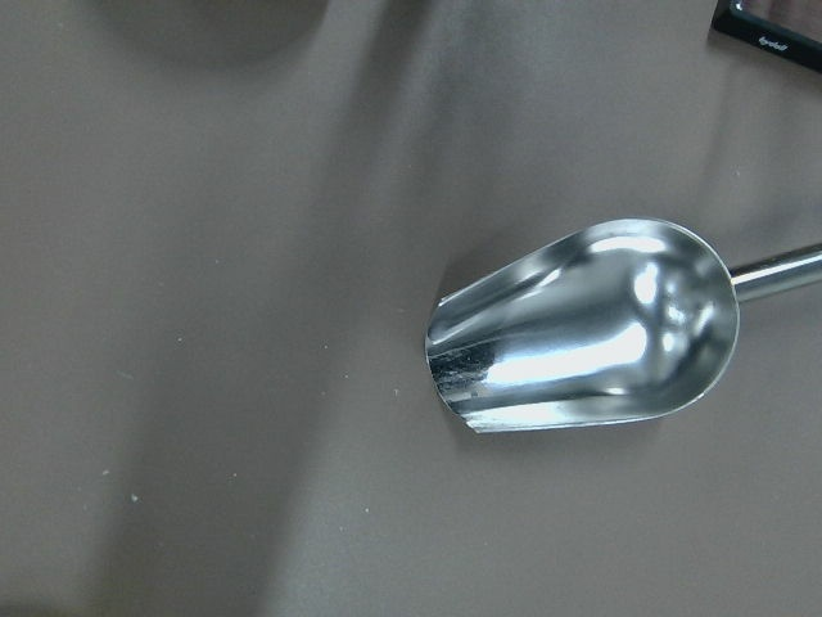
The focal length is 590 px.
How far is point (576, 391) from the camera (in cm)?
30.1
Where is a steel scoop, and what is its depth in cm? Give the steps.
Position in the image: (609, 327)
Endpoints: (618, 220), (633, 421)
Apparent size = √((633 − 618)² + (421 − 220)²) = 202 px
Real size ≈ 9.9 cm
Distance from the camera = focal length × real size / apparent size = 590 × 9.9 / 202 = 28.9 cm
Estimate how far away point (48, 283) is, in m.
0.30
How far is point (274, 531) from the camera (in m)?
0.31
